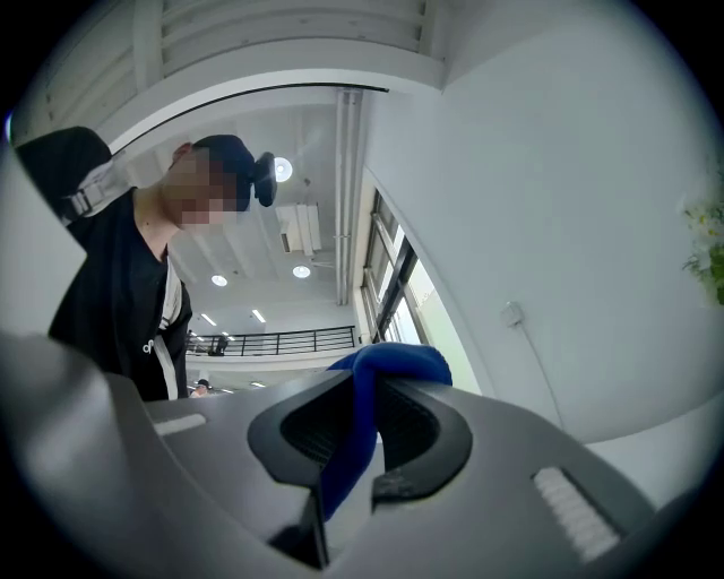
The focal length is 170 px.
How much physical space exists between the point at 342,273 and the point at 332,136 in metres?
3.564

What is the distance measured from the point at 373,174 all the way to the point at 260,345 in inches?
228.87

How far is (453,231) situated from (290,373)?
5.872 meters

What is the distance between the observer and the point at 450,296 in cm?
96.1

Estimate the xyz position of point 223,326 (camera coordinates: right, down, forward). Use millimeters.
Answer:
(-5313, 1474, 5275)

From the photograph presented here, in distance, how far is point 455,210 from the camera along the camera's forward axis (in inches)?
33.40

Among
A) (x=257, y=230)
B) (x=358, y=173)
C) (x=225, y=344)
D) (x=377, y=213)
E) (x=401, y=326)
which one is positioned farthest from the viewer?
(x=225, y=344)

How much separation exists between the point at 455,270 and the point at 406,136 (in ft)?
4.102

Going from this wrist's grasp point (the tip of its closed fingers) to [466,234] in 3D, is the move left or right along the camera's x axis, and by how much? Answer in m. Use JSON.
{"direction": "right", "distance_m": 0.536}

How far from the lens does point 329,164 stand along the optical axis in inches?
126.75

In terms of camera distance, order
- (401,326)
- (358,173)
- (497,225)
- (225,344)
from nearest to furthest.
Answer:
(497,225) → (401,326) → (358,173) → (225,344)

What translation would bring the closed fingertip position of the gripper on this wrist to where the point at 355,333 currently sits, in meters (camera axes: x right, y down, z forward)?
(-0.310, 1.512, 5.586)

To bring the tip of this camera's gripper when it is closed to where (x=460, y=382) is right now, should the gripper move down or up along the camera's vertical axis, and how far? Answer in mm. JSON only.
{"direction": "down", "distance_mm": 796}

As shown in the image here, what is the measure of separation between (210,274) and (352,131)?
18.937 feet

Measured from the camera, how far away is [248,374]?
454.1 cm

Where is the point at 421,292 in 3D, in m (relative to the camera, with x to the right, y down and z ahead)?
(0.657, 0.062, 1.945)

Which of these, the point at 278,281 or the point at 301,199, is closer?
the point at 301,199

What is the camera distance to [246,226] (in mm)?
3745

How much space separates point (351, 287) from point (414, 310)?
382.0cm

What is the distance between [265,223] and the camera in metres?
3.844

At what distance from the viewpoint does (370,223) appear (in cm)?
370.1

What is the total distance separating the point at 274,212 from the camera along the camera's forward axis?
368.8 cm

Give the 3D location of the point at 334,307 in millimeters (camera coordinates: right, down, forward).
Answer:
(-1169, 761, 6404)

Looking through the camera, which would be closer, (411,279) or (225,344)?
(411,279)

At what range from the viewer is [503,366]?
60.3 cm

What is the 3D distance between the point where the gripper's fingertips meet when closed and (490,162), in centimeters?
93.5
